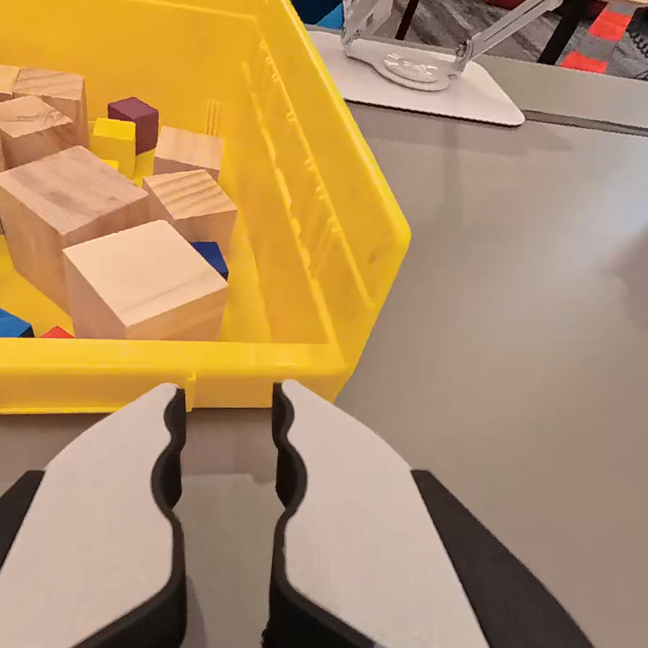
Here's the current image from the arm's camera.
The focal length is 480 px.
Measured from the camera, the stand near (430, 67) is 621 mm away.
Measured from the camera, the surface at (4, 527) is 67 mm away.
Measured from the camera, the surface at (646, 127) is 694 mm away.
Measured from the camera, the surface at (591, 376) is 325 mm away.
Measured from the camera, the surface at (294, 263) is 242 mm away.
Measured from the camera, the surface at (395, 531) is 79 mm away.
